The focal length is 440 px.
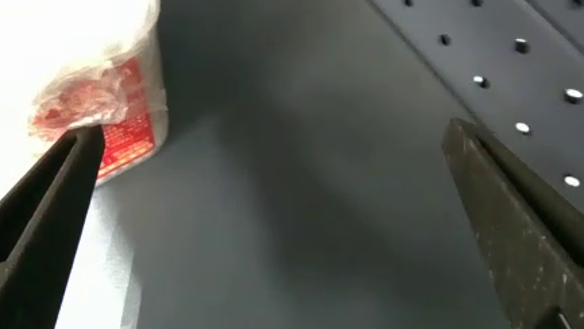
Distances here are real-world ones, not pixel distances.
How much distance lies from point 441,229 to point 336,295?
1.90 inches

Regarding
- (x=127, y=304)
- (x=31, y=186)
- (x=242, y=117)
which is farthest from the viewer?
(x=242, y=117)

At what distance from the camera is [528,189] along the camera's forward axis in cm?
9.8

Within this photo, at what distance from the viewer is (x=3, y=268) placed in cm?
6.9

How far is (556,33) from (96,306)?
177 millimetres

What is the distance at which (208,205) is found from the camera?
153 millimetres

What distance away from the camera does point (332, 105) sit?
17.9cm

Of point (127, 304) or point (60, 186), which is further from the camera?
point (127, 304)

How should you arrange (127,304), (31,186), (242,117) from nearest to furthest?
(31,186), (127,304), (242,117)

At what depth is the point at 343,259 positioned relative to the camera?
156mm

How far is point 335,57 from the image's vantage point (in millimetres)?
190

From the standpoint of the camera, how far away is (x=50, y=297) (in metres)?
0.083

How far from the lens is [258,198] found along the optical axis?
158 mm

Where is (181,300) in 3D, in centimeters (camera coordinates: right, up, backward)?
(-3.6, -4.4, -13.9)

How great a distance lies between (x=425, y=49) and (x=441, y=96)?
0.079 ft

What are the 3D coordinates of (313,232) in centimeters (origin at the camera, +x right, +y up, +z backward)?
(0.7, -2.4, -15.7)

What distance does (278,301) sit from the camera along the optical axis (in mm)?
145

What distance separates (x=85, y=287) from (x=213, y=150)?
0.213 ft

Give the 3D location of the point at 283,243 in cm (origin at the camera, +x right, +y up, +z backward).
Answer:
(-0.3, -2.7, -15.3)

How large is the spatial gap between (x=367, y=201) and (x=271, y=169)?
0.122ft

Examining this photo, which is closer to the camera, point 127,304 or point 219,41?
point 127,304

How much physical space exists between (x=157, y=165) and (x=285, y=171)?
0.048 meters

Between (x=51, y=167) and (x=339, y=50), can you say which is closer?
(x=51, y=167)
